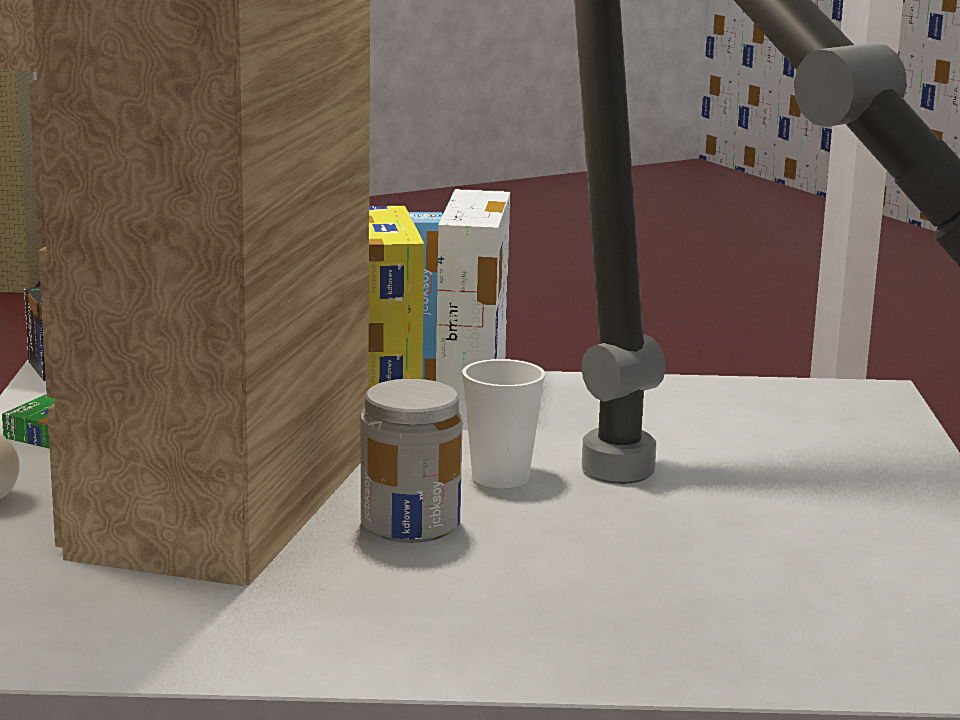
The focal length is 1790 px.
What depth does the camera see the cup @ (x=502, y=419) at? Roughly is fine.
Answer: Roughly 1.6 metres.
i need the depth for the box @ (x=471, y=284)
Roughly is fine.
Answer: Roughly 1.8 metres.
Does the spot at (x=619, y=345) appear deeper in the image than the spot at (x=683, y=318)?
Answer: No.
